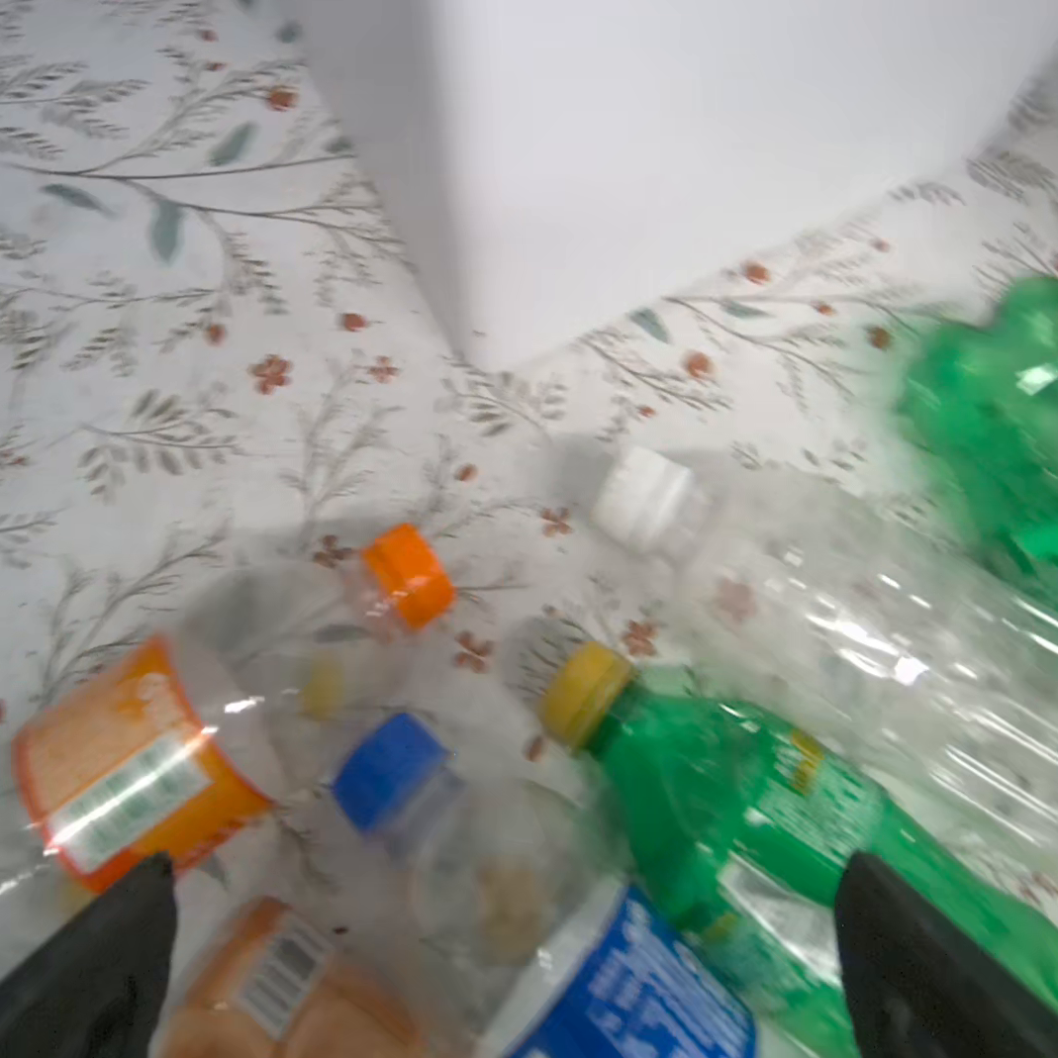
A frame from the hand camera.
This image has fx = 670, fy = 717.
Does the left side of the frame lie nearer to the orange-label bottle near x=122, y=772 than the right side does?
A. yes B. no
Answer: A. yes
If an outpainting tool extended the scene outward past the orange-label bottle near x=122, y=772, away from the blue cap near x=399, y=755, which border would grow, right or left?
A. right B. left
Answer: B. left
